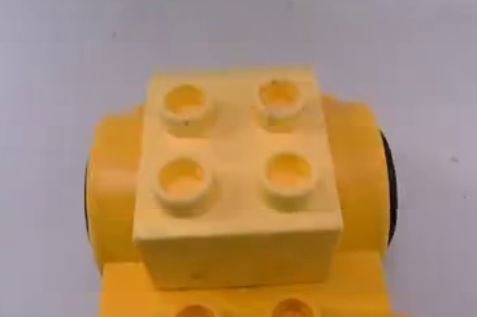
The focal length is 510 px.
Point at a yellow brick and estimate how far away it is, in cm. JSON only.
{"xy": [238, 205], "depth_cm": 7.9}
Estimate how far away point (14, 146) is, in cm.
13.8
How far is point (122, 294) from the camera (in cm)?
9.1
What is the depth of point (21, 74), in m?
0.155
